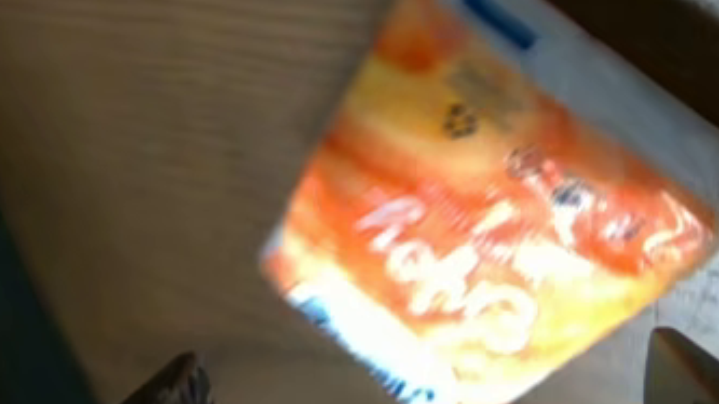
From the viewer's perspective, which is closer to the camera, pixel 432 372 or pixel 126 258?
pixel 432 372

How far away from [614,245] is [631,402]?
71 mm

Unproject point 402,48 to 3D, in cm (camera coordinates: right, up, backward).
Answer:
(0.6, 2.1, -9.4)

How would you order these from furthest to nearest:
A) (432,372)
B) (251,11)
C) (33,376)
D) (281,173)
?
(33,376), (281,173), (251,11), (432,372)

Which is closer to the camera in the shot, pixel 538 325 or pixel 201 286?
pixel 538 325

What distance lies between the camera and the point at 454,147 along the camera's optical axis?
0.301 ft

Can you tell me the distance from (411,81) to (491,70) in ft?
0.04

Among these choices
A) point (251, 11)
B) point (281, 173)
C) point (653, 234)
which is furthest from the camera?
point (281, 173)

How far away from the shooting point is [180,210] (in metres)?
0.19

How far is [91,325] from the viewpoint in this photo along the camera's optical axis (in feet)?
0.87

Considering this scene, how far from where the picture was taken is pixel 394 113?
0.10 metres

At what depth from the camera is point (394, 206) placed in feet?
0.33

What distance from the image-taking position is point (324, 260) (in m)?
0.11

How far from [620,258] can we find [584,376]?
6.7 cm

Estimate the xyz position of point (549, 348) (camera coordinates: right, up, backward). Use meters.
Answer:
(0.028, -0.021, -0.101)

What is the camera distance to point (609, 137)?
87 millimetres

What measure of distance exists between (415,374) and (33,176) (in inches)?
6.23

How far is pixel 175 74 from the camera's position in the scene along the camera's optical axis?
161 mm

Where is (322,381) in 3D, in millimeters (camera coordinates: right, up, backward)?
(-10, -50, -203)

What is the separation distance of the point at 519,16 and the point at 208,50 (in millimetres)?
77

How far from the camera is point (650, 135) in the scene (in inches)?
3.58

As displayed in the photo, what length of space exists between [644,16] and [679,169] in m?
0.03

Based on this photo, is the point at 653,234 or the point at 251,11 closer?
the point at 653,234
